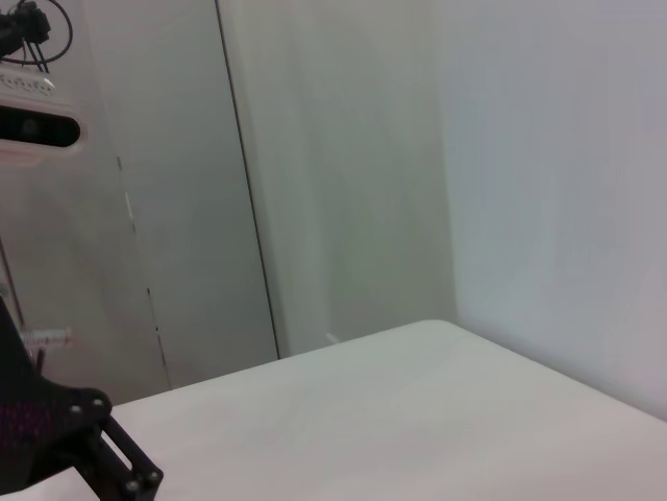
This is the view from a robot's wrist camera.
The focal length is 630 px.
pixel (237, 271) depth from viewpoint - 212.9 cm
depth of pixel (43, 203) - 195.7 cm
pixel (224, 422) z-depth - 63.6 cm
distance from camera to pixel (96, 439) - 31.3 cm
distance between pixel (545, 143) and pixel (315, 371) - 35.4 cm
